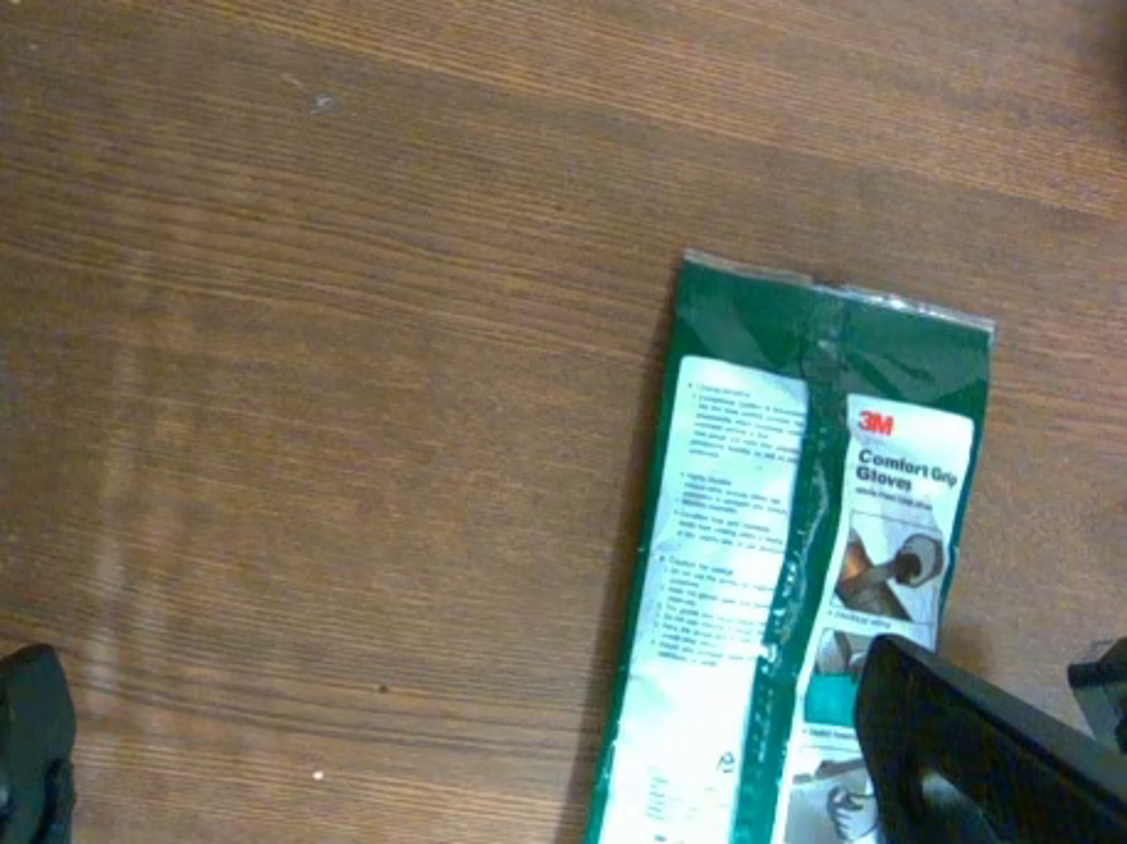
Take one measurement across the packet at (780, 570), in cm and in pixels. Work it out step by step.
Real span ≈ 12.5 cm
Endpoints: (639, 547), (943, 597)
Span in pixels = sqrt((943 - 639)^2 + (597 - 547)^2) = 308 px
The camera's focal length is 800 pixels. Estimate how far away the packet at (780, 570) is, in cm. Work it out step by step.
Distance = focal length * real span / span in pixels = 800 * 12.5 / 308 = 32.5 cm
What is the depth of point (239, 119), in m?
0.319
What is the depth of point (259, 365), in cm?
31.6
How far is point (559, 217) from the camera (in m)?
0.329
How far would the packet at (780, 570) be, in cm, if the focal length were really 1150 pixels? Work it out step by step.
Distance = focal length * real span / span in pixels = 1150 * 12.5 / 308 = 46.7 cm
